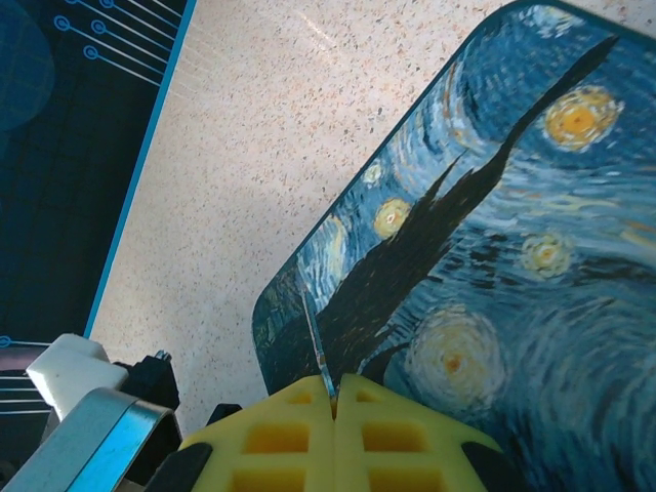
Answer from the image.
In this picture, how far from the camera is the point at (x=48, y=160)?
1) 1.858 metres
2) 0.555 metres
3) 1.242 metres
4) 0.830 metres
2
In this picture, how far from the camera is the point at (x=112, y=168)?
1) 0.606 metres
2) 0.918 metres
1
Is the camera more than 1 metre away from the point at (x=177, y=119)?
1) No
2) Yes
1
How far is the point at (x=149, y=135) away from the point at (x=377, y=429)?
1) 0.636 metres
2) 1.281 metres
1
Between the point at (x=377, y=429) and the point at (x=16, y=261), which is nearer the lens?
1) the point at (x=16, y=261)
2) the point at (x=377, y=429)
2
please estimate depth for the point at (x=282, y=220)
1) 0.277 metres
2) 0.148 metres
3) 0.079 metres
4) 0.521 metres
1
